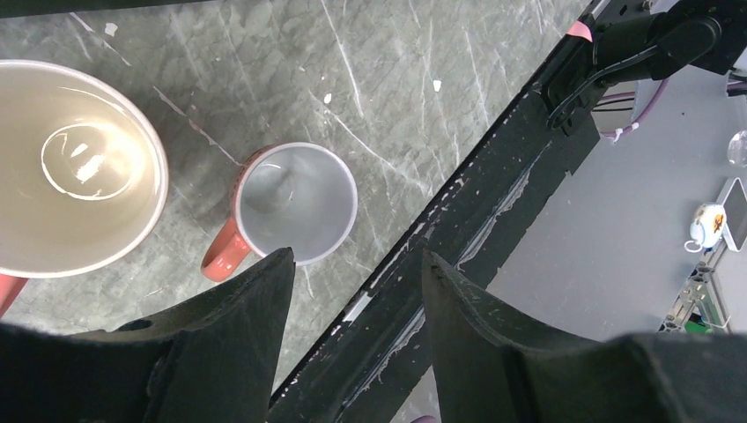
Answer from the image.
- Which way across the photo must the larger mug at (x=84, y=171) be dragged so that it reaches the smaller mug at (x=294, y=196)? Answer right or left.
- right
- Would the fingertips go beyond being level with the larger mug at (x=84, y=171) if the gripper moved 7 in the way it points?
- yes
